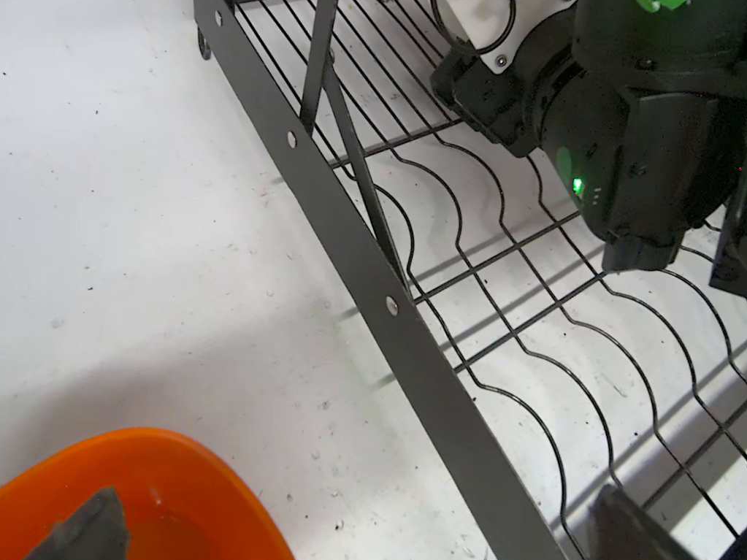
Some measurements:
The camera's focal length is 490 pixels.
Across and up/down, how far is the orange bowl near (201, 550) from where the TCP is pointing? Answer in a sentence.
Translate 61 millimeters left and 113 millimeters down.
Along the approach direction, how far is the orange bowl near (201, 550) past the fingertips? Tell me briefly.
The orange bowl near (201, 550): 64 millimeters.
